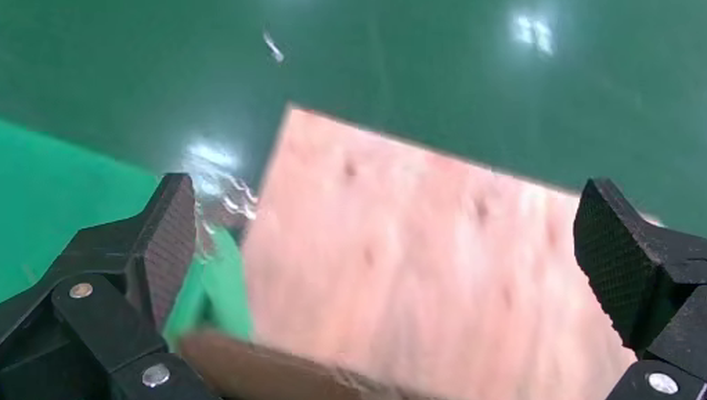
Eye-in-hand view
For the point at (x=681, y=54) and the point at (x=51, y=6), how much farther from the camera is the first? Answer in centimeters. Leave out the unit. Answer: 9.7
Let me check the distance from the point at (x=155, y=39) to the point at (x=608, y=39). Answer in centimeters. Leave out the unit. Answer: 45.3
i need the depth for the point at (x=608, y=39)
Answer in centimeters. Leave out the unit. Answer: 61.7
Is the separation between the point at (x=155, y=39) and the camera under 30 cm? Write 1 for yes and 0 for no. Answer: 0
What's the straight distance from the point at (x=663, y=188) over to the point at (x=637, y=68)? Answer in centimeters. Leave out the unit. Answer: 13.1
